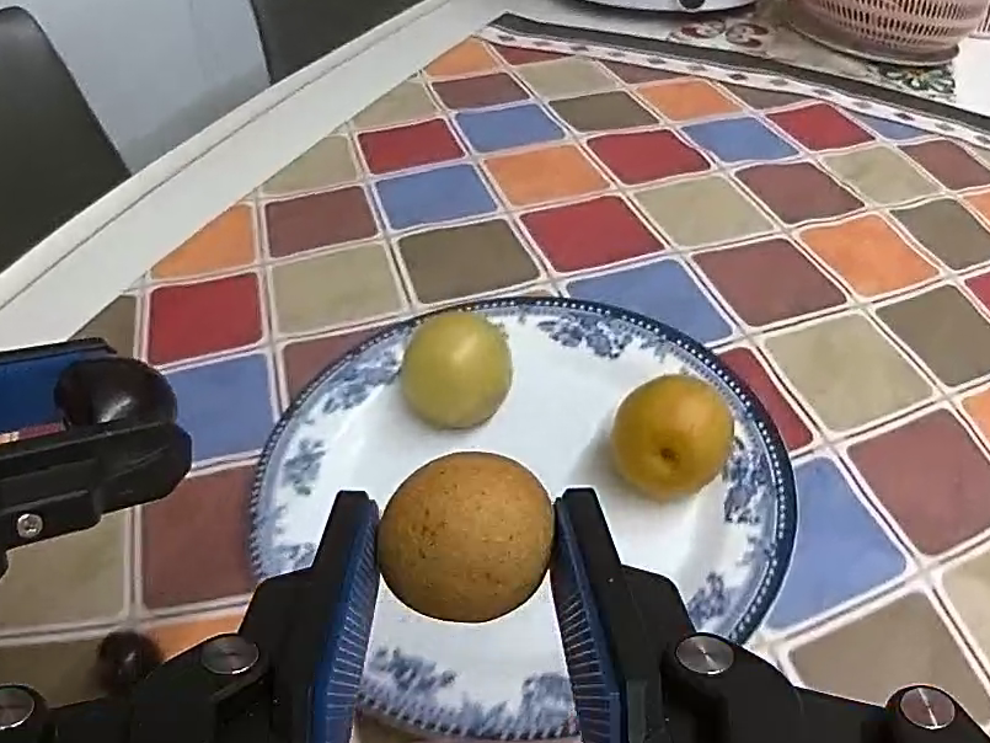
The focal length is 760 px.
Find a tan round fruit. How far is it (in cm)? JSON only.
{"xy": [466, 539], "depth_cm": 10.2}
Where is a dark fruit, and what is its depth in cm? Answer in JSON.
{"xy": [110, 394], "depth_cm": 14.5}
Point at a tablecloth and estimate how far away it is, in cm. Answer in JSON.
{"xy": [946, 324], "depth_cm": 35.7}
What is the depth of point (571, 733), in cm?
21.2
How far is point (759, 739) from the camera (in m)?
0.06
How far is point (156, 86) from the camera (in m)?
1.10
